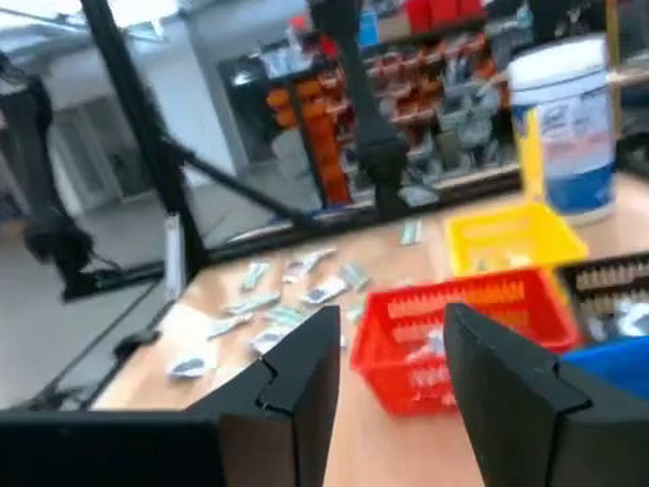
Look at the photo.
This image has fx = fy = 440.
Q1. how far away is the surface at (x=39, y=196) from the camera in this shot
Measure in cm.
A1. Roughly 78.3 centimeters.

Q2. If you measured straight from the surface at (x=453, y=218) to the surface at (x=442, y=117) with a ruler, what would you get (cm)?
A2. It's about 165.2 centimeters.

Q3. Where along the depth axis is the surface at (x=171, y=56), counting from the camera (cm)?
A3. 525.7 centimeters, roughly.

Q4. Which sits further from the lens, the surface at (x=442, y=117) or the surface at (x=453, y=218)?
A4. The surface at (x=442, y=117) is further away.

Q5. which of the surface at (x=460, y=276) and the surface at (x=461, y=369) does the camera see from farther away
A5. The surface at (x=460, y=276) is the more distant one.

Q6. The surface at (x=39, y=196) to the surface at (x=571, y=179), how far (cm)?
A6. Close to 83.4 centimeters.

